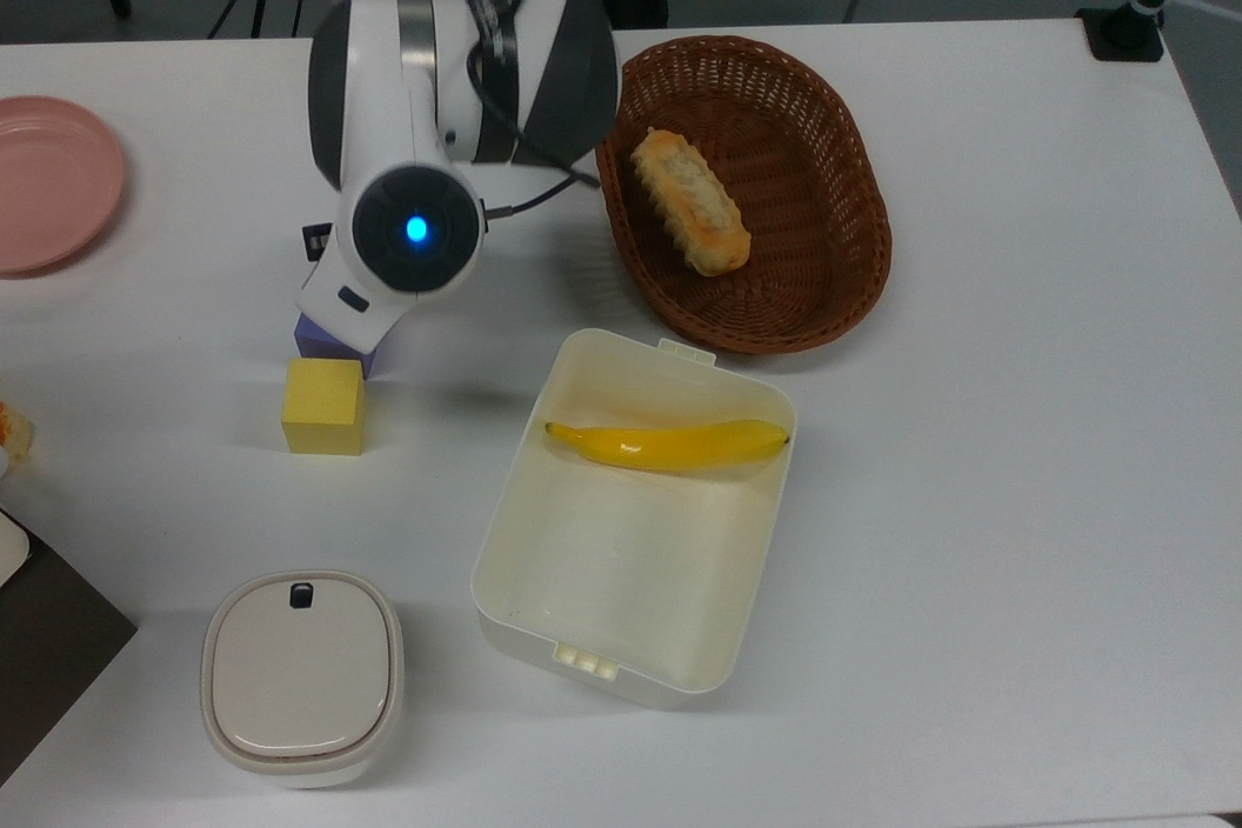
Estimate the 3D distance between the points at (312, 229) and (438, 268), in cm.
25.6
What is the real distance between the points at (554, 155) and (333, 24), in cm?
14.6
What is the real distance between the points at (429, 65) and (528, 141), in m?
0.07
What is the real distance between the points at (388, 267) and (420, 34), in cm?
13.1
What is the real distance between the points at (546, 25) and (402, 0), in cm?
8.2
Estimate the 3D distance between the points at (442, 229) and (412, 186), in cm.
2.8
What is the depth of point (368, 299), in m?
0.71
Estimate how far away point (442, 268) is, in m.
0.58
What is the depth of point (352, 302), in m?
0.71
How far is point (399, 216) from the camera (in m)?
0.56
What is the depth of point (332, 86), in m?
0.59
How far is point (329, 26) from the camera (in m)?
0.59
